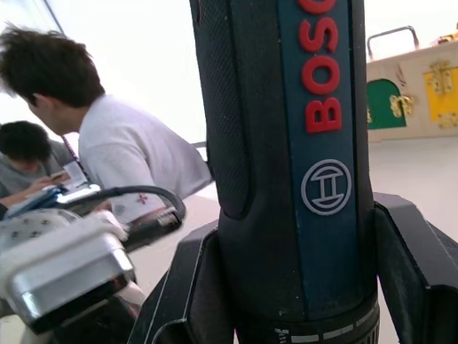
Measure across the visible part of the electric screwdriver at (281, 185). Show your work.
Actual size ~ 3.3 cm
Opposite edges: (217, 188), (369, 181)
Size in the image = sqrt((369 - 217)**2 + (188 - 181)**2) = 152 px
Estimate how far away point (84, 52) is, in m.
0.887
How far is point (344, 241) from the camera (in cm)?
7.4
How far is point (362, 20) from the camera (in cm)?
6.6
